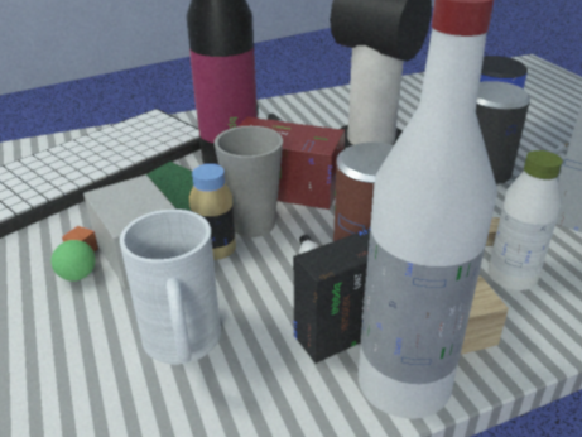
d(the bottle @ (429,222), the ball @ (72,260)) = 0.36 m
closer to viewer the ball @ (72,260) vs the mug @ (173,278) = The mug
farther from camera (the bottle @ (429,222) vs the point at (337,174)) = The point at (337,174)
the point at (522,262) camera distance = 0.54 m
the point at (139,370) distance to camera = 0.48 m
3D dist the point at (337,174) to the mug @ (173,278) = 0.20 m
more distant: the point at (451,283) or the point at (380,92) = The point at (380,92)
